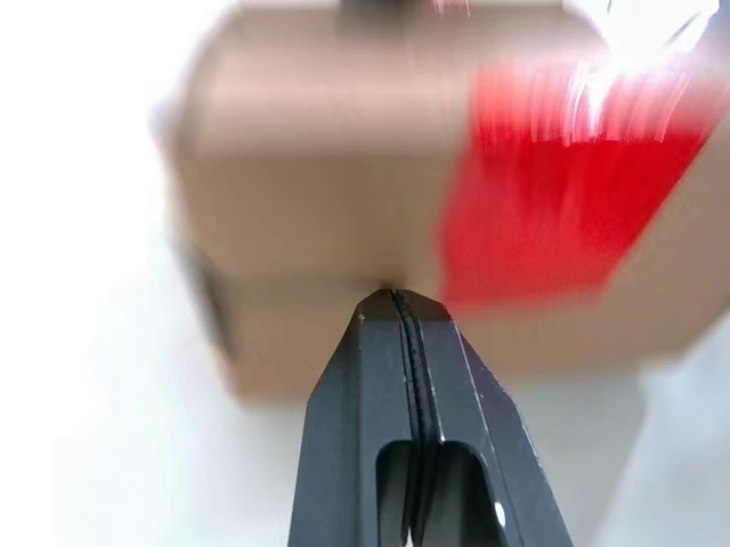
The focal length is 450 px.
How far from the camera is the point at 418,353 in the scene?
7.0 cm

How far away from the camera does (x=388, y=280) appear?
0.308ft

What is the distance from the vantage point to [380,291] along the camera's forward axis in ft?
0.294

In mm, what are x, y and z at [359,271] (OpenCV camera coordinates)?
(-1, -1, 91)

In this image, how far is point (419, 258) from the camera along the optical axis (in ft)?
0.300

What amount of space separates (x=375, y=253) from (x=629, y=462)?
0.098 m

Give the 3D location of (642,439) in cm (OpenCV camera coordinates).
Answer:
(7.8, 4.6, 12.5)

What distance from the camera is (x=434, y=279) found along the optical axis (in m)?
0.096

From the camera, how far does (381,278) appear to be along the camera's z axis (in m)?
0.093

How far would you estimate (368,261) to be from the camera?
0.090 metres

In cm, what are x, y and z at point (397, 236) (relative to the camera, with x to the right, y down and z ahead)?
(0.6, -0.7, 8.7)

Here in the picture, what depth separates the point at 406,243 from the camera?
3.47 inches

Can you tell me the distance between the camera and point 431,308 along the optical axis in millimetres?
81
